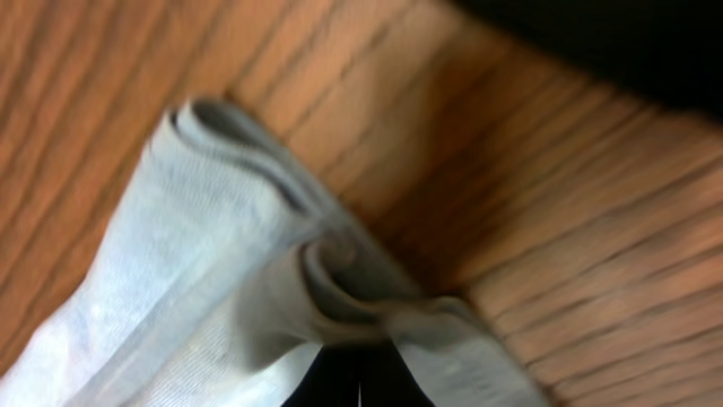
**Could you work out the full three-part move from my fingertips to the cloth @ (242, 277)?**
31 mm to the left, then 11 mm up, then 10 mm forward

